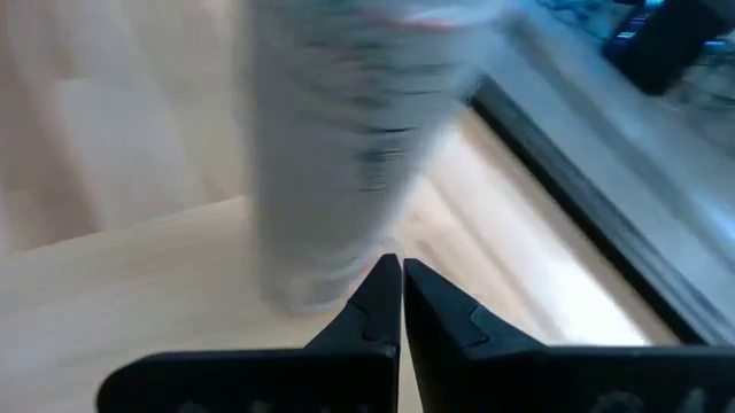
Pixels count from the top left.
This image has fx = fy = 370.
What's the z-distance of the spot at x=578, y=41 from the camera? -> ~257.0 cm.
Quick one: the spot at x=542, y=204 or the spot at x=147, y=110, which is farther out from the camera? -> The spot at x=542, y=204.
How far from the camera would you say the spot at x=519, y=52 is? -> ~230.0 cm.
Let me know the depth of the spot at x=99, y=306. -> ~15.8 cm.
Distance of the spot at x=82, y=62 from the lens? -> ~28.6 cm.
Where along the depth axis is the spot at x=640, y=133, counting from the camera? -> ~212.6 cm.
